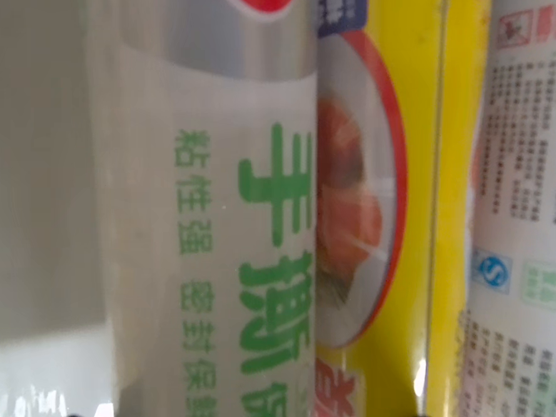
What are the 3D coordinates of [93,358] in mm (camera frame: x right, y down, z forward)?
(-56, 42, 123)

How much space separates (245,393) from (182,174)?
0.040 metres

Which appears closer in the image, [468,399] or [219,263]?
[219,263]

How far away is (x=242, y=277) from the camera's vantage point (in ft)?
0.243

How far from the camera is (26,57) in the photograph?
0.329ft

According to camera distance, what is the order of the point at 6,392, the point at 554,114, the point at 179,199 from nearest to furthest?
1. the point at 179,199
2. the point at 554,114
3. the point at 6,392

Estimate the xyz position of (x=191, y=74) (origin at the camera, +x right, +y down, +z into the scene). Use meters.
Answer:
(-0.014, -0.020, 0.066)

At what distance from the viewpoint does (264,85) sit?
7.1 centimetres

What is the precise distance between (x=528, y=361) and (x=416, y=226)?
0.049 meters

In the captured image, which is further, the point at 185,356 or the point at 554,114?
the point at 554,114

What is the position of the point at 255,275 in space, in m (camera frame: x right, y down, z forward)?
(-0.004, 0.011, 0.075)

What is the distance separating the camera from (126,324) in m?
0.078

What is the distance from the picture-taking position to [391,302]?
0.091 metres

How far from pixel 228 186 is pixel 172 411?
41 mm

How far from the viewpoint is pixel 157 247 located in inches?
2.83

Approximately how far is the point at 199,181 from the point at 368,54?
4.1 centimetres

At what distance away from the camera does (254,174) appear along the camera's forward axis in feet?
0.236

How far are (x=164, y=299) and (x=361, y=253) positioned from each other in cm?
4.2

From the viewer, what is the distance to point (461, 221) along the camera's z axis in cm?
9.2

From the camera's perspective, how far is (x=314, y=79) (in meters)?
0.082

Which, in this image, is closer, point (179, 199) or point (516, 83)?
point (179, 199)

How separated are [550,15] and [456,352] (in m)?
0.073

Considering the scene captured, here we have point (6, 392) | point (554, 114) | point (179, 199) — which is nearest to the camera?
point (179, 199)
